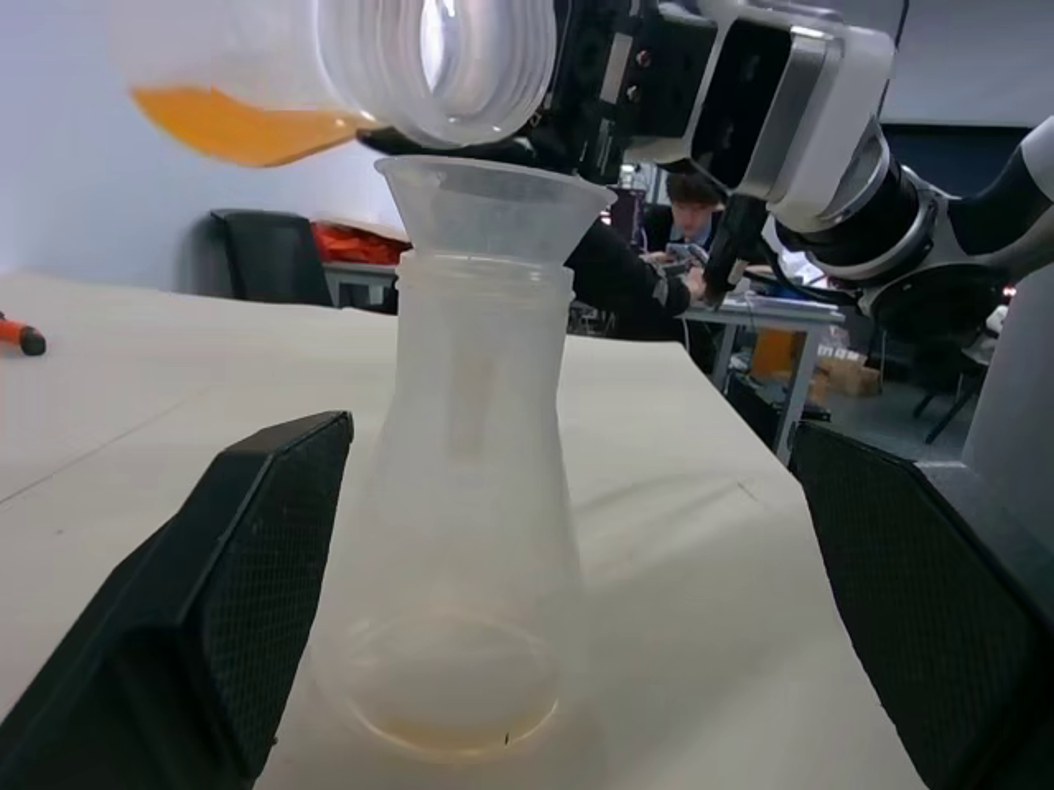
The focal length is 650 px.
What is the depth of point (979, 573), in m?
0.062
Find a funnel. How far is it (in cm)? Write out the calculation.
Position in the image: (463, 206)
Edge pixels: (396, 201), (596, 219)
Apparent size = √((596 − 396)² + (219 − 201)²) = 201 px
Real size ≈ 4.4 cm
Depth = focal length × real size ÷ apparent size = 650 × 4.4 ÷ 201 = 14.2 cm
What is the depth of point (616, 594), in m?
0.291
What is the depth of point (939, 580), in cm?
6.7
